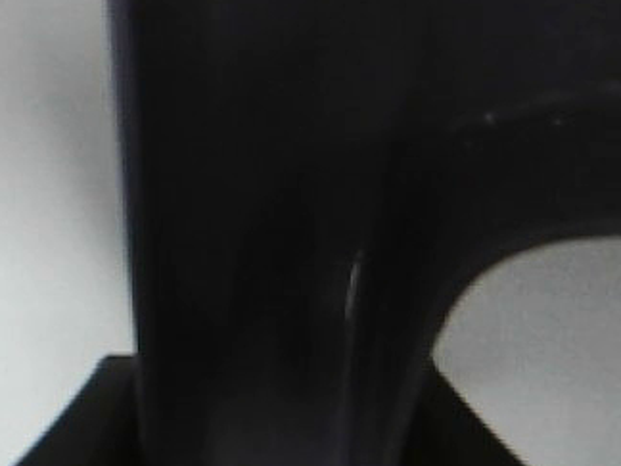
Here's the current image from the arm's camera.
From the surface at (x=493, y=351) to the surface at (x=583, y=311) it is 0.015 meters.
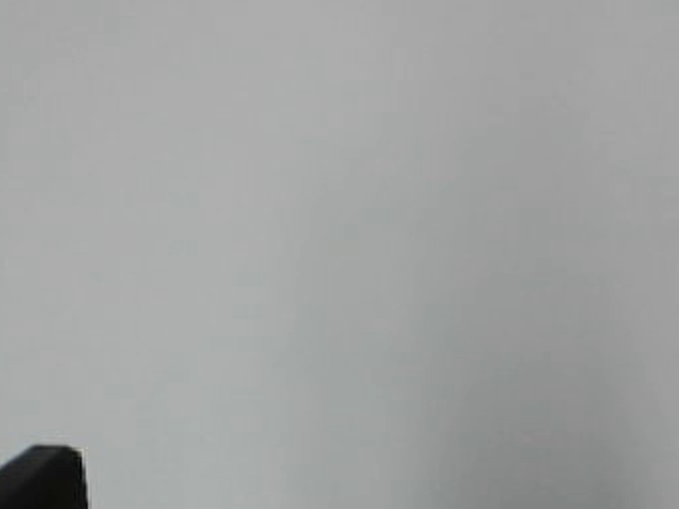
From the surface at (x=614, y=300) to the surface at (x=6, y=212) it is 0.223 meters.
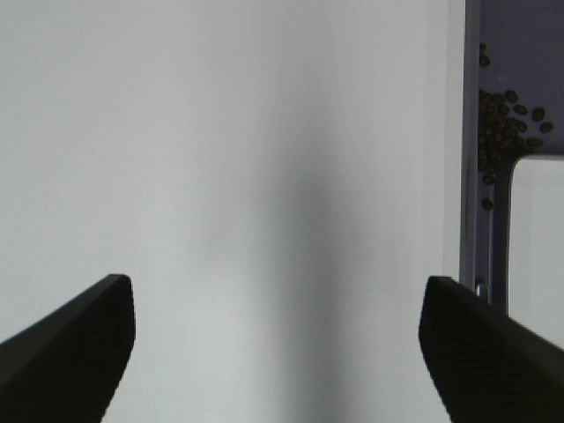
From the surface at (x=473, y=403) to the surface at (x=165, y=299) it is 0.279 meters.
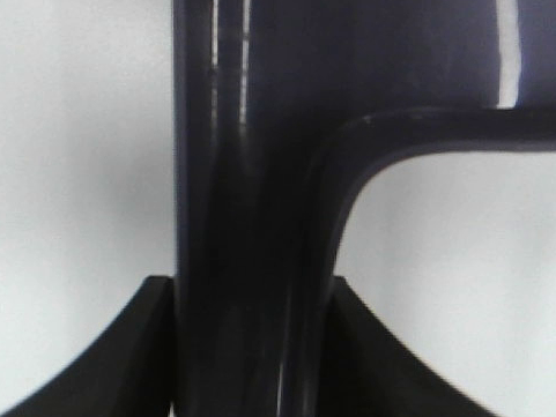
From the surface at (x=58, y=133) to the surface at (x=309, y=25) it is 0.079 meters.
